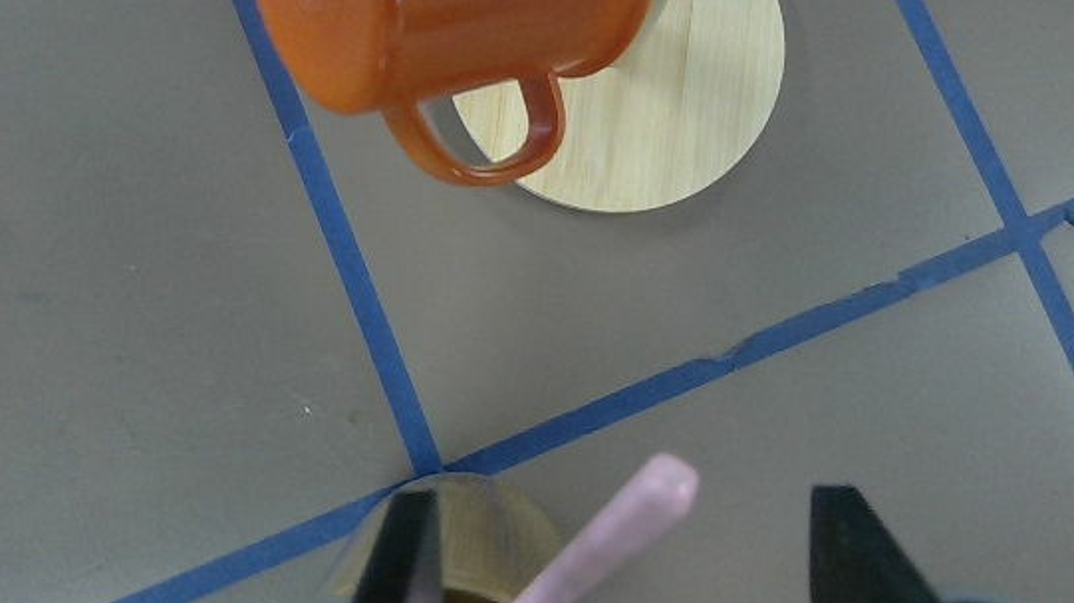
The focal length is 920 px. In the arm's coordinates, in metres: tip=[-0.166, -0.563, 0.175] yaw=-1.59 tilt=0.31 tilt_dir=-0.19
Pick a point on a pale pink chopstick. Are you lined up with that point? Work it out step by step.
Pale pink chopstick: at (590, 564)
Where the gripper would land: (621, 532)
Error right in the picture ~ -0.006 m
Error up in the picture ~ -0.003 m
Picture right, in the arm's axes = (cos(yaw), sin(yaw)) = (cos(-1.59), sin(-1.59)) = (-0.019, -1.000)
Picture up, in the arm's axes = (-sin(yaw), cos(yaw)) = (1.000, -0.019)
Move = error right * picture right + error up * picture up = -0.006 * (-0.019, -1.000) + (-0.003) * (1.000, -0.019) = (-0.003, 0.006) m
New position = tip + move = (-0.166, -0.563) + (-0.003, 0.006) = (-0.169, -0.557) m
Distance to move = sqrt((-0.003)**2 + 0.006**2) = 0.007 m
Lined up (within 0.02 m)? 0.007 < 0.02, so yes
